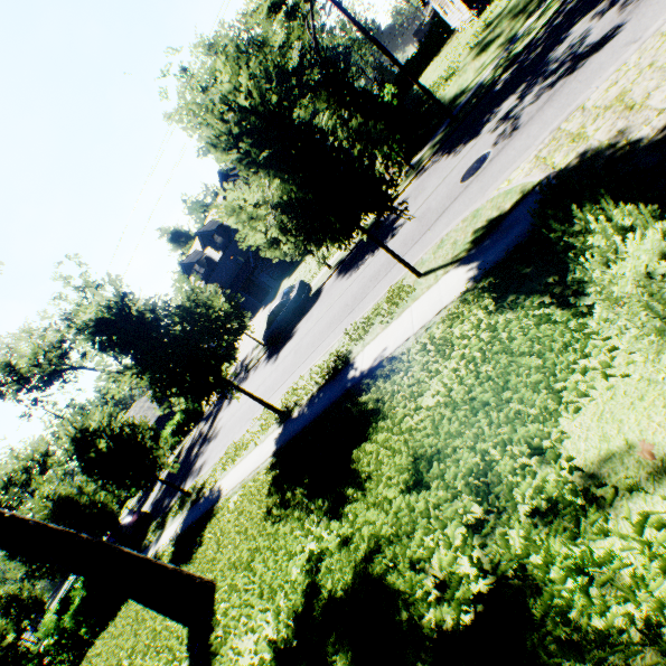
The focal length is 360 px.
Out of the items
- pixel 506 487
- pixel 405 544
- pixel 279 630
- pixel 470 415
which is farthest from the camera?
pixel 279 630

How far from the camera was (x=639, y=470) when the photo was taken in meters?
2.45

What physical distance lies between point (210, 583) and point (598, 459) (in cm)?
809

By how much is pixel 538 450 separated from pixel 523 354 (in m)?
1.49

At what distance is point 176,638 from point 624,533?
9.02 metres

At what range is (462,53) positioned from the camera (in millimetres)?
22746

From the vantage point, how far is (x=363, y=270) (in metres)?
14.8

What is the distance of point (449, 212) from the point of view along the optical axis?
10.2 m

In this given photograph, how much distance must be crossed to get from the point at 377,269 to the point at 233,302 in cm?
1499

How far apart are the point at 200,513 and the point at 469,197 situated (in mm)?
14239

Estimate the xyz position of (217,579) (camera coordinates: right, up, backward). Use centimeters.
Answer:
(-250, -532, -792)

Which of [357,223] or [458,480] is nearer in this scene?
[458,480]

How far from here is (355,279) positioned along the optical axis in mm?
15079

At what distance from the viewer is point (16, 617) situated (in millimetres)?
33908

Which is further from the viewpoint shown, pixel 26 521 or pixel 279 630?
pixel 26 521

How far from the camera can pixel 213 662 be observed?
18.5ft

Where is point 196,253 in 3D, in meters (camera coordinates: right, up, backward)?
(-17.06, 9.98, -44.57)

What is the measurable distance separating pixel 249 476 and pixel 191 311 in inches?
213

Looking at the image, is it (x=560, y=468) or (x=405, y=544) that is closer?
(x=560, y=468)

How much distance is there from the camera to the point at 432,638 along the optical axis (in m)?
2.81

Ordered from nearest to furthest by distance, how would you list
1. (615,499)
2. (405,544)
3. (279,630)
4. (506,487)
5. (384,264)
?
(615,499), (506,487), (405,544), (279,630), (384,264)

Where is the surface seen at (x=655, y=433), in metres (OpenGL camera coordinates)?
(2.26, -0.70, -2.52)

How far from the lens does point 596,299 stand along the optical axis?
3.47 m
